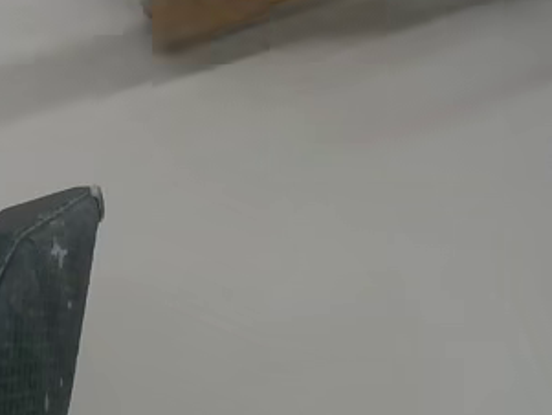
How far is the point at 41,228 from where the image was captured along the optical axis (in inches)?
3.16

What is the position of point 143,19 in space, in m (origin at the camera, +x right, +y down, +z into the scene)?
(-0.056, -0.079, 0.300)

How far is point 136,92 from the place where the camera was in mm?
269

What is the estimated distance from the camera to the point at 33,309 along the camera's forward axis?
76 millimetres

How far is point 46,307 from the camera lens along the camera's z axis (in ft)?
0.262

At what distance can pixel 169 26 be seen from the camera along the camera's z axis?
276 millimetres

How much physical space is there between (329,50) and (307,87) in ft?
0.084

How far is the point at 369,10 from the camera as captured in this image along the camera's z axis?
1.024 feet

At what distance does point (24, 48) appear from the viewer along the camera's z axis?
11.11 inches

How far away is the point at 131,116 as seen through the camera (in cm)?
26.0

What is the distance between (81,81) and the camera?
270 mm

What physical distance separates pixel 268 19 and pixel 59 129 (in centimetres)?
10.4

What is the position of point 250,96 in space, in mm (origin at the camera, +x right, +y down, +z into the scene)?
(-10, -42, 271)

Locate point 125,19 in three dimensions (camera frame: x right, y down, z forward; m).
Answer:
(-0.063, -0.079, 0.299)

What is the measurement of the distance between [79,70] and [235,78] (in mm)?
60
